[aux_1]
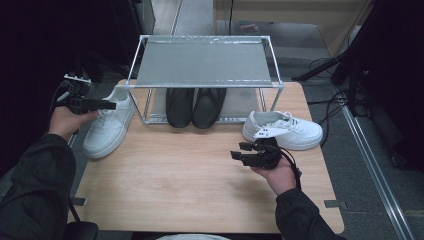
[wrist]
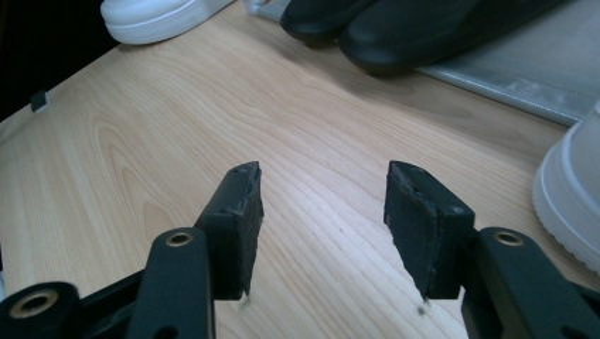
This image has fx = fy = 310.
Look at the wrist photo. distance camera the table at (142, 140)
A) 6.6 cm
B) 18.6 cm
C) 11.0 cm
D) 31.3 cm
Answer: D)
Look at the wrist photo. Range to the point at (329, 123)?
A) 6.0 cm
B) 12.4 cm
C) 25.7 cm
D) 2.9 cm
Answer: C)
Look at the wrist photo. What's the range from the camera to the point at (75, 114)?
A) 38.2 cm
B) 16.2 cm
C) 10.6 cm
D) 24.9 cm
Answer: A)
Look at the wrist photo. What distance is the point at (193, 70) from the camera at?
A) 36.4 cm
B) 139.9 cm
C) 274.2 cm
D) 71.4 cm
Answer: A)
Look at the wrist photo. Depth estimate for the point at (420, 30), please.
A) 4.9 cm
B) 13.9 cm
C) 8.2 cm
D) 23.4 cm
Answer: D)
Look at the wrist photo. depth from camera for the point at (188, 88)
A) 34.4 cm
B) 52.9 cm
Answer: A)
